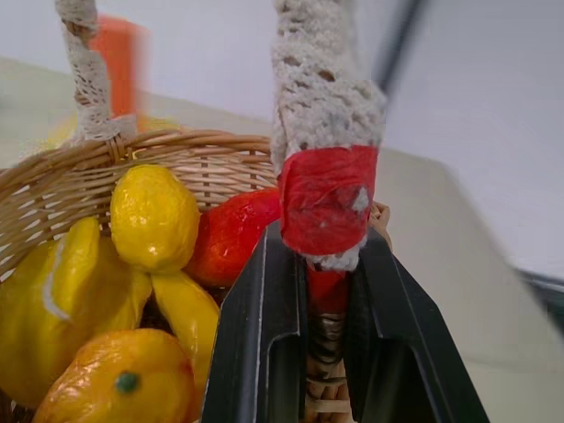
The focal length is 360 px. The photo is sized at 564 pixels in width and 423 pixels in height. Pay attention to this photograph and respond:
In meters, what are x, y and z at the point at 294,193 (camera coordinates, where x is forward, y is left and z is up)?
(0.061, -0.002, 0.003)

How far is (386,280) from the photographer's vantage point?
6.5cm

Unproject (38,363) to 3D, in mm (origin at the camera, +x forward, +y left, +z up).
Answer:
(160, 110, -69)

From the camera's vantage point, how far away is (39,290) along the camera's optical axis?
169 millimetres

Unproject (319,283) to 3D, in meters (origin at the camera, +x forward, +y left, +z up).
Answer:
(0.066, -0.007, -0.013)

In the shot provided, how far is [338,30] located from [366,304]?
0.047 m

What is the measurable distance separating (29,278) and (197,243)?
83 millimetres

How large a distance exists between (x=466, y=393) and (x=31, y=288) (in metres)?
0.187

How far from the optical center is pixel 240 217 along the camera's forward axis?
0.680 ft

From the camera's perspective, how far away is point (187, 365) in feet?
0.517

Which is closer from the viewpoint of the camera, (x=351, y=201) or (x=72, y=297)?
(x=351, y=201)

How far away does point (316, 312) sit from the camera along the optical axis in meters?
0.069

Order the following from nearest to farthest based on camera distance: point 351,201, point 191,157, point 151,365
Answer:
point 351,201 < point 151,365 < point 191,157

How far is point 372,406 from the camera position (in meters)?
0.064

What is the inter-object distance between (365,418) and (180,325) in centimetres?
13.2

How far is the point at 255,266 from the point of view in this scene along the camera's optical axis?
0.067m

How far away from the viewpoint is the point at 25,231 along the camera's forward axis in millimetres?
183

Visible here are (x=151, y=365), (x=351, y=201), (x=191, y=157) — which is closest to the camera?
(x=351, y=201)

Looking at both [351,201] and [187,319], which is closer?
[351,201]

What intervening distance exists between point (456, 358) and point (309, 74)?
5.2 cm

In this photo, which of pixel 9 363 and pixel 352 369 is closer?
pixel 352 369

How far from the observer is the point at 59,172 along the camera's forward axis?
0.195 metres
